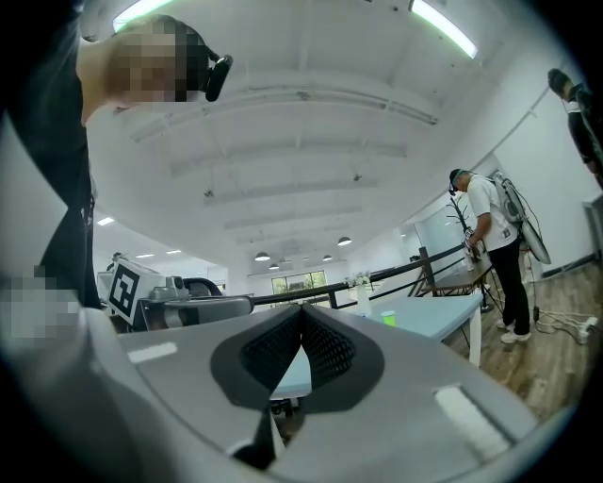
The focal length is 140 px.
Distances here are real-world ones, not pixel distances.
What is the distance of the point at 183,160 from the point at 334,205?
15.449 ft

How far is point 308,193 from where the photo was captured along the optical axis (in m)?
4.256

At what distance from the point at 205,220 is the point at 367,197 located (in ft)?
18.934

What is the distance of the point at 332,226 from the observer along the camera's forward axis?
6.546 metres

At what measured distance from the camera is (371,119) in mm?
2178

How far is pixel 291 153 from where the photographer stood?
2.705 metres

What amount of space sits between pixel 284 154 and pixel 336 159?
4.332ft

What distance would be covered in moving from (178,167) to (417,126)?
211.94 inches

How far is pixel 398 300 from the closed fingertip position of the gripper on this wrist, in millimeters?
1468

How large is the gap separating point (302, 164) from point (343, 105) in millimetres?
1616

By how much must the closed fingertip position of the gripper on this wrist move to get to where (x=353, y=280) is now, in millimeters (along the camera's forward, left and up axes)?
(881, -377, -277)

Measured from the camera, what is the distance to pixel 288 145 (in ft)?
8.680

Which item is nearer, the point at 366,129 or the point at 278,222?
the point at 366,129

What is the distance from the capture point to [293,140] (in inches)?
99.58

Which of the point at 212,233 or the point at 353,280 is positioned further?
the point at 212,233

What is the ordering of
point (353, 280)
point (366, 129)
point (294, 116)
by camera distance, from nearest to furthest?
point (353, 280) < point (294, 116) < point (366, 129)

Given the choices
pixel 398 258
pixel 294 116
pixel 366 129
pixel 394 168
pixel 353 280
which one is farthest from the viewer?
pixel 398 258

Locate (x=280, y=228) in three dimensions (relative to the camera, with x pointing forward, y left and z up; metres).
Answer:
(5.908, 0.965, 0.293)

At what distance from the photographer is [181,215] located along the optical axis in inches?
134.33

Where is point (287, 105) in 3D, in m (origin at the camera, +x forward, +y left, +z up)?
(1.821, 0.251, 2.113)

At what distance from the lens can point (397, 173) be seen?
3.587 metres

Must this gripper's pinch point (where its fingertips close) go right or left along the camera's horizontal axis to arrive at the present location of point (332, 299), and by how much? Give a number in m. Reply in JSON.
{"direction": "right", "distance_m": 0.295}

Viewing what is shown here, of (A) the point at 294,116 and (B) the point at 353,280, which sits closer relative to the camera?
(B) the point at 353,280

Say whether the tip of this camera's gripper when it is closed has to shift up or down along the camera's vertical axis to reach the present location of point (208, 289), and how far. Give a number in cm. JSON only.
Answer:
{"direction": "down", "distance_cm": 21.0}

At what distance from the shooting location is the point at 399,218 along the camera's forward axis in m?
3.886

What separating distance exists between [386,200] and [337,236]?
3204 mm

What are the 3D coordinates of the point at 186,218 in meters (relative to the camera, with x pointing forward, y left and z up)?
(3.582, 3.545, 0.524)
